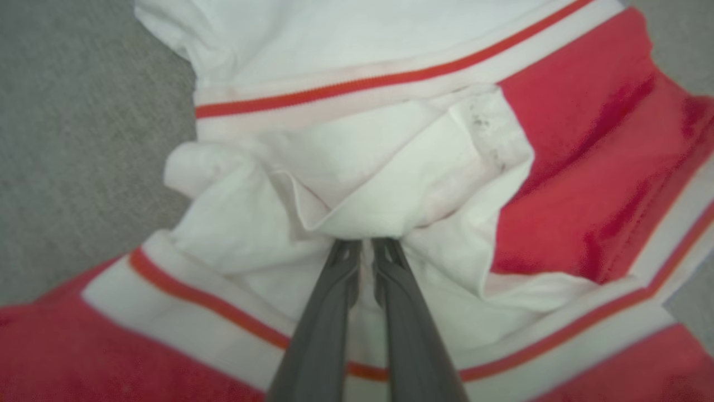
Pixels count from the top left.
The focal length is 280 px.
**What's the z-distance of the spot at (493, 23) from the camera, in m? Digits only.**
0.10

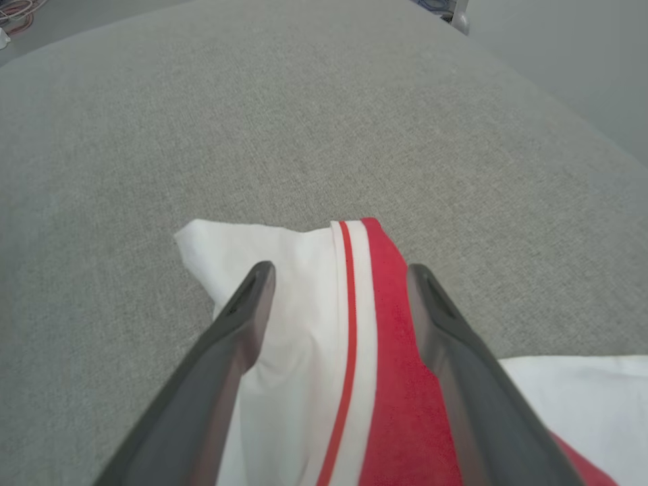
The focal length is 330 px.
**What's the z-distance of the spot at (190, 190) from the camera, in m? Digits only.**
0.21

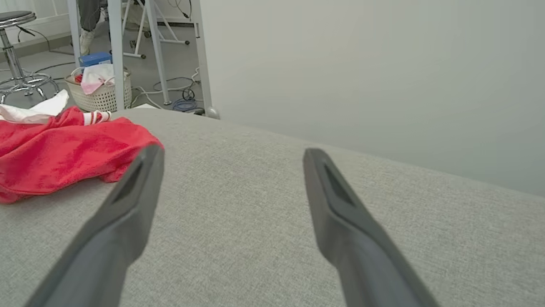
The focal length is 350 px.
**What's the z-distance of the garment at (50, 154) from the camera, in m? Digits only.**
0.35

